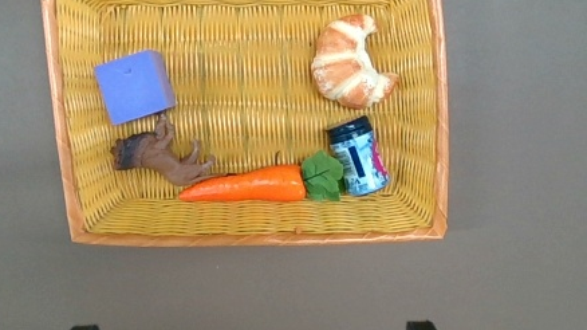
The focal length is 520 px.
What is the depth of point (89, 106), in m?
0.541
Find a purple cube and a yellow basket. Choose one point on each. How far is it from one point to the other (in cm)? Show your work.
Purple cube: pixel (136, 89), depth ~ 51.3 cm
Yellow basket: pixel (235, 26), depth ~ 56.5 cm
Offset in the image plane ~ 11.8 cm
Depth offset = 56.5 - 51.3 = 5.2 cm
Distance = sqrt(offset in the image plane**2 + depth offset**2) = sqrt(11.8**2 + 5.2**2) = 12.9 cm
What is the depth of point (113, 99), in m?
0.512
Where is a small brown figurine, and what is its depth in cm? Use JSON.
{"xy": [145, 149], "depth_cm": 55.1}
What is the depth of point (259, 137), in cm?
57.9
